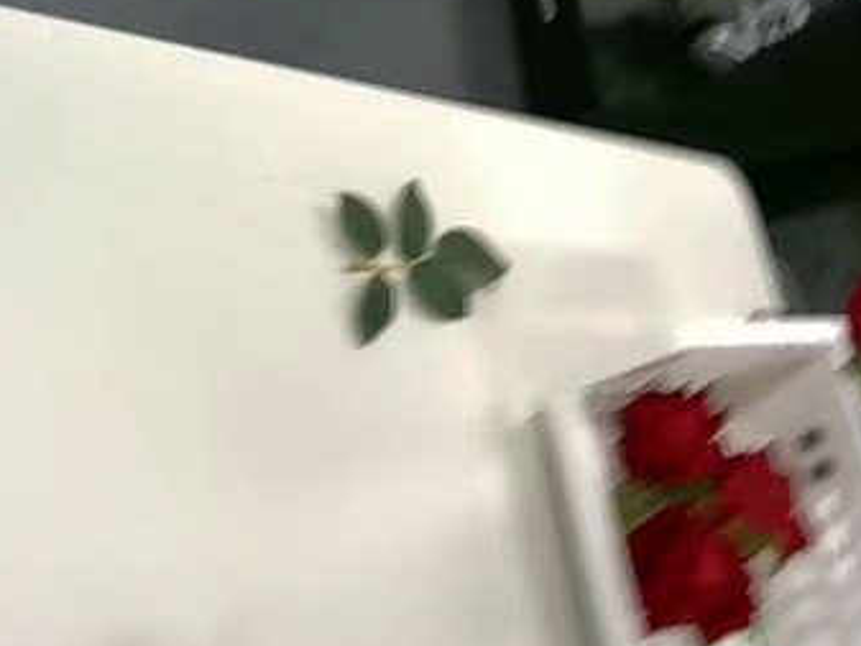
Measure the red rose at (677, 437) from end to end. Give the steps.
Physical span ≈ 6.4 cm
Opposite edges: (622, 437), (716, 437)
Span in pixels = 716 - 622 = 94 px
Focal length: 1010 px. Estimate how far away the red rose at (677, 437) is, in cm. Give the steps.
Depth = focal length · physical span / span in pixels = 1010 · 6.4 / 94 = 68.8 cm
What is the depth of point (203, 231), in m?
0.537
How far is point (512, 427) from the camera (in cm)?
65.7
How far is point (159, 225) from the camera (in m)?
0.518
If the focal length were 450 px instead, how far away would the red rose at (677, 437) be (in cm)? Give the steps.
Depth = focal length · physical span / span in pixels = 450 · 6.4 / 94 = 30.6 cm
